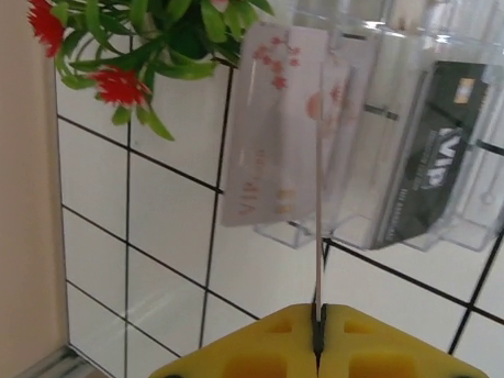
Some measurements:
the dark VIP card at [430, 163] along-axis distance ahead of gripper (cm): 10.8
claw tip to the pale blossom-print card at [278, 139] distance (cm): 9.8
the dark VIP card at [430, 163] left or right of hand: right
